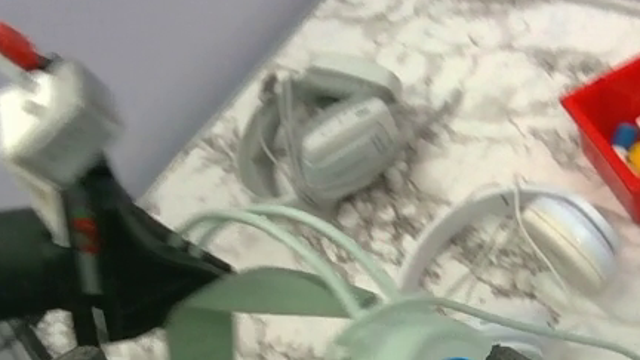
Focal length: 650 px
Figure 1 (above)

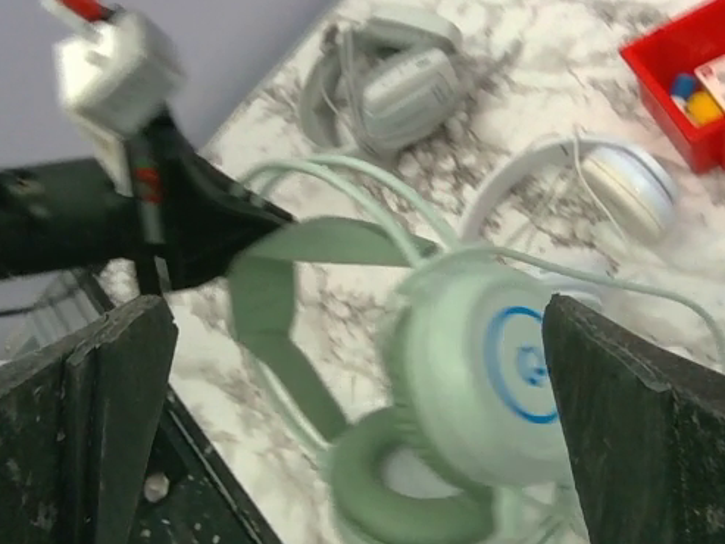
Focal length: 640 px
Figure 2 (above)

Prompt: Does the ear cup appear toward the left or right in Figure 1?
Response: right

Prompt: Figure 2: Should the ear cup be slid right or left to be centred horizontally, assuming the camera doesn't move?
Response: left

